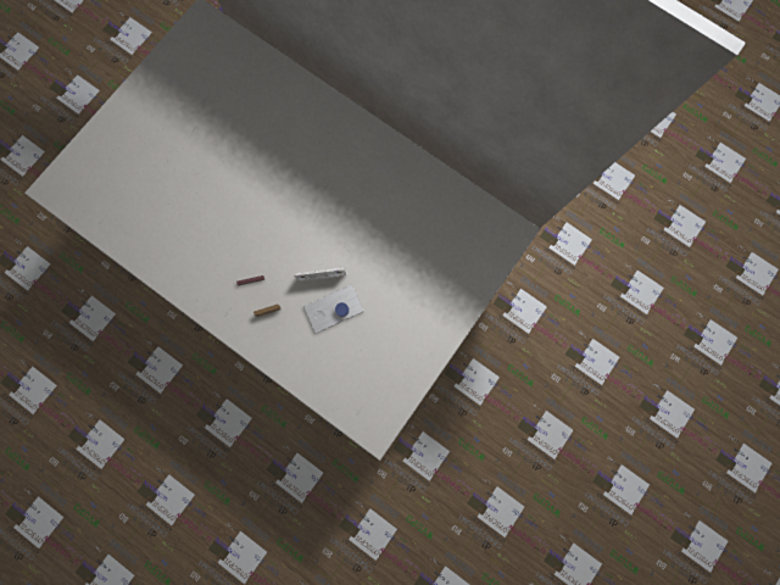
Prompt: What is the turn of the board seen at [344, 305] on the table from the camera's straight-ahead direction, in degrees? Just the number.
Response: 61

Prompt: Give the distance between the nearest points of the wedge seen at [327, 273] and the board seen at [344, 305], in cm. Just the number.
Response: 2.7

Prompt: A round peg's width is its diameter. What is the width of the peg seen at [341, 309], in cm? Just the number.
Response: 3.1

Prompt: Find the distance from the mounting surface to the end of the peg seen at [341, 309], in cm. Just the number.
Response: 2.1

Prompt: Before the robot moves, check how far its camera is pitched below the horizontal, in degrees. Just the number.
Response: 81

